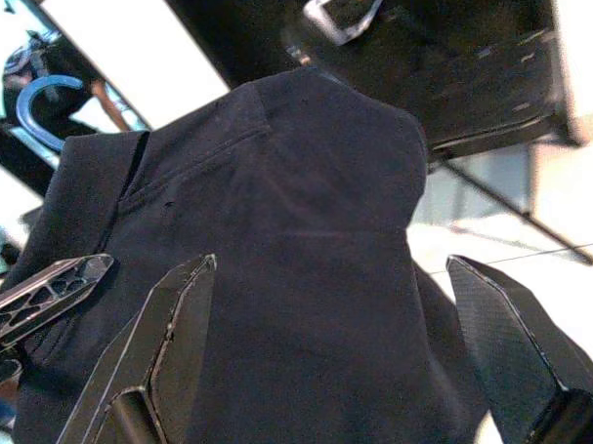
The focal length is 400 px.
- Going by depth from the camera, is pixel column 500, row 302 the nearer one relative to pixel column 555, row 253? Reply YES or NO.
= YES
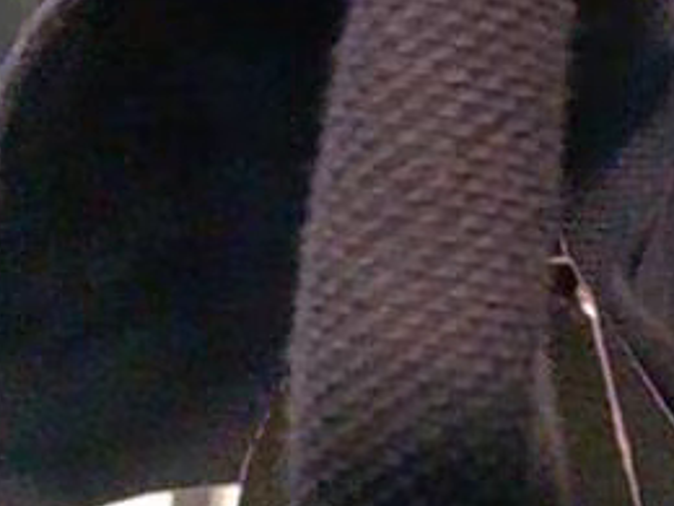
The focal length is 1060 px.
- Going by depth from the camera, is pixel column 581, row 320 the nearer one relative to pixel column 24, row 361? Reply YES or NO.
= YES
